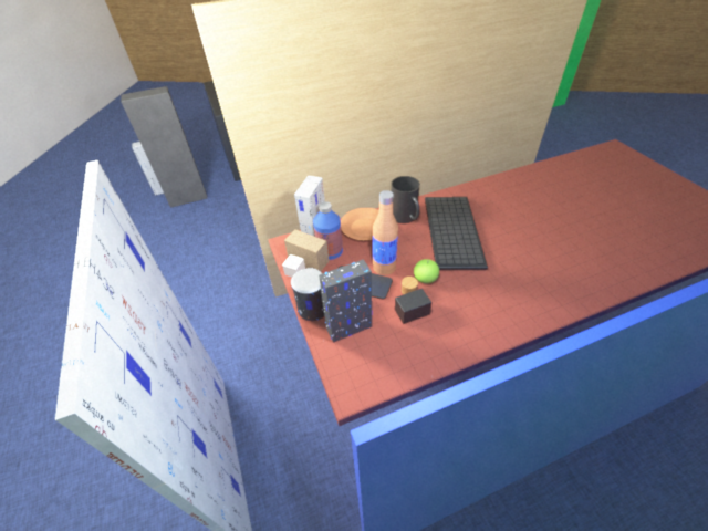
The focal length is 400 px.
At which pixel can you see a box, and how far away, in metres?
[346,300], 0.803 metres

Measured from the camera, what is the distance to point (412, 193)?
1084 millimetres

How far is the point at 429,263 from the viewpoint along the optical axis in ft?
3.167

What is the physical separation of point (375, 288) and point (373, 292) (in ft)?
0.050

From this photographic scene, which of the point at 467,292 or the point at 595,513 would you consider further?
the point at 595,513

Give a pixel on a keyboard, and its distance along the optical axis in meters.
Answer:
[454, 235], 1.092 meters

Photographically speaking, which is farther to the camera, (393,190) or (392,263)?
(393,190)

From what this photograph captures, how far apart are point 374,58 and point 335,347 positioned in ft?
3.007

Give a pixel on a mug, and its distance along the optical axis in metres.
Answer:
(405, 199), 1.096 metres

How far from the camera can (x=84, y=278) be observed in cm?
59.7

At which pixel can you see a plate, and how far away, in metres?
[360, 224], 1.160 metres

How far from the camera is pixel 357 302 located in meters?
0.824

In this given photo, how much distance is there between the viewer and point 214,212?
2.252 metres

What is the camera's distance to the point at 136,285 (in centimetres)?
82.6

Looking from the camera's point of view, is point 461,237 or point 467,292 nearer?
point 467,292

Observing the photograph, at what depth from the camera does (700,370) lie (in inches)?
46.38

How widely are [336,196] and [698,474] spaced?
1.502 m

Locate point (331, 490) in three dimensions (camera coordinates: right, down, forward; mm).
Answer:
(-71, 707, 1246)

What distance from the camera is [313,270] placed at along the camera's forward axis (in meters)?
0.891

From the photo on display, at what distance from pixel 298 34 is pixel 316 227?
570 millimetres

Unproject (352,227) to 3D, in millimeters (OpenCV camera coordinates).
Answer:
(-5, -111, 1151)
